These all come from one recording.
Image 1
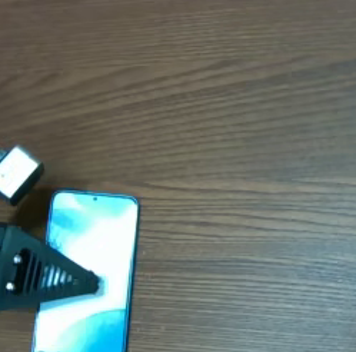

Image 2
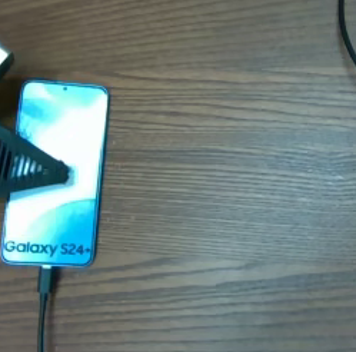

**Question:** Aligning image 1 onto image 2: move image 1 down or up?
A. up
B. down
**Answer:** A

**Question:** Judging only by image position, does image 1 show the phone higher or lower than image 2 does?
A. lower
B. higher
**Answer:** A

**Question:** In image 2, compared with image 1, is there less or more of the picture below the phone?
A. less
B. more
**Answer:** B

